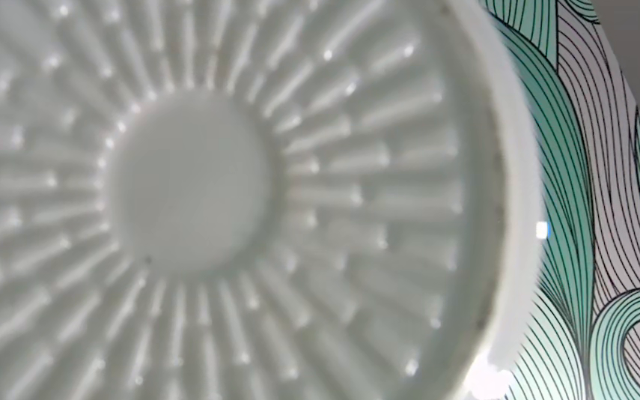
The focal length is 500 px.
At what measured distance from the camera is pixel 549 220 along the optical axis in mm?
776

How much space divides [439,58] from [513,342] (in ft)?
0.10

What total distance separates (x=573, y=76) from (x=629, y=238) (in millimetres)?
216

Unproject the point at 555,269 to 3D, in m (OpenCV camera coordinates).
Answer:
(0.302, 0.090, 0.772)

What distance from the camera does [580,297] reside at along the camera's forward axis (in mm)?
776

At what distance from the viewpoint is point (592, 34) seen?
2.652 feet

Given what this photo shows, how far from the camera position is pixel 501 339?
62mm

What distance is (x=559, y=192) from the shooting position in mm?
782

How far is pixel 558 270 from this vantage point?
77.3 cm

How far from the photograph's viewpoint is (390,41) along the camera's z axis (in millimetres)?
66

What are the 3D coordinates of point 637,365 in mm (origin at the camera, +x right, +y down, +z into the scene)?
(404, 208, 783)

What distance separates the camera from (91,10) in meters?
0.06
